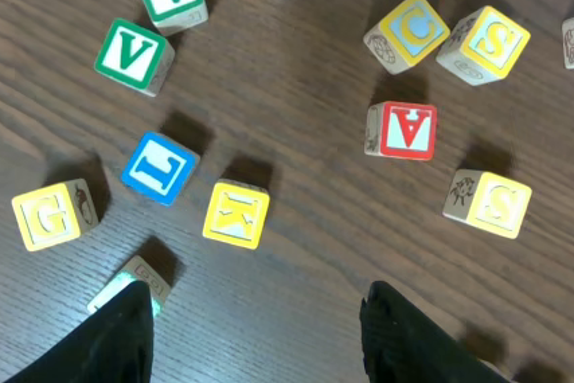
The blue block at pixel (163,163) is positioned to the gripper's left.
Compared with the fingertips, the yellow block at pixel (238,200) sits off to the side by 8 mm to the left.
The axial distance from the jaws to the blue block at pixel (163,163) is 132 mm.
The remaining forward travel before the fingers are even with the yellow block at pixel (238,200) is 125 mm.
